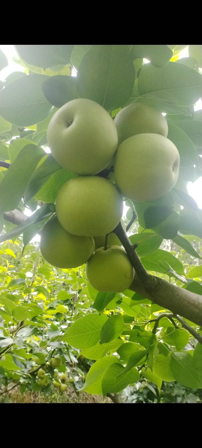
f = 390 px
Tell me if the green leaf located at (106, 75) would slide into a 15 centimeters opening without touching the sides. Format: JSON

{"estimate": true}

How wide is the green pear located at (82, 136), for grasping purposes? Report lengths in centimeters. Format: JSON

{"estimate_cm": 8.2}

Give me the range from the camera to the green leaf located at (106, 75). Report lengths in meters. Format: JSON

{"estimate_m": 0.443}

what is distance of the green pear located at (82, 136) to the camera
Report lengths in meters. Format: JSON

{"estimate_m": 0.415}

